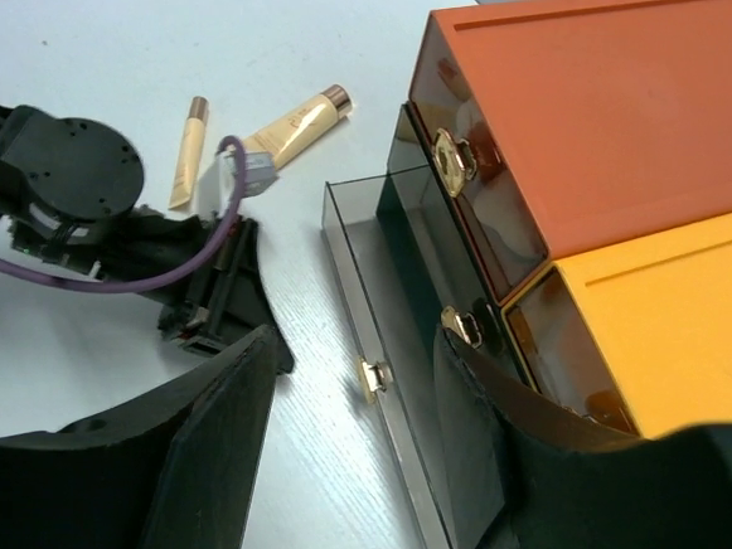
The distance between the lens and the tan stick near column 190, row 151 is 0.481 metres.
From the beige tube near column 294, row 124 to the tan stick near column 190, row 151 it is 0.104 metres.
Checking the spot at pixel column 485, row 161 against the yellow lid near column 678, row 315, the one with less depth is the yellow lid near column 678, row 315.
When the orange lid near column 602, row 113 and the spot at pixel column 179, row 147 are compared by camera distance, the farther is the spot at pixel column 179, row 147.
